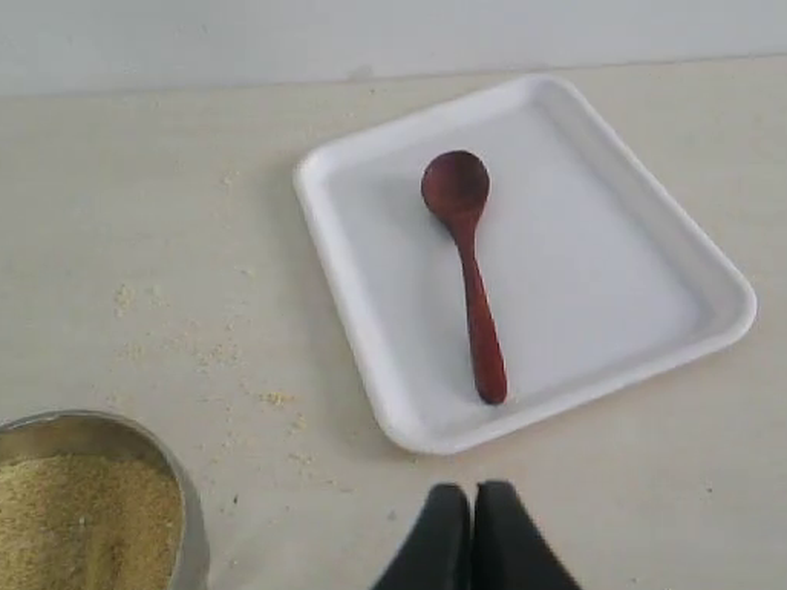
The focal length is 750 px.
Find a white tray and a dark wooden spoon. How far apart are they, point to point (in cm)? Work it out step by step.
White tray: at (610, 290), depth: about 40.2 cm
Dark wooden spoon: at (457, 177), depth: about 45.4 cm
Offset in the image plane: about 10.9 cm
Depth offset = 45.4 - 40.2 = 5.2 cm
Distance = sqrt(offset in the image plane^2 + depth offset^2) = sqrt(10.9^2 + 5.2^2) = 12.1 cm
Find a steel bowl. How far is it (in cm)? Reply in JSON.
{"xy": [55, 432], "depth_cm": 31.8}
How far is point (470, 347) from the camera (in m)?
0.385
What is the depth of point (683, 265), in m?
0.403
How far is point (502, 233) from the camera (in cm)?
44.1
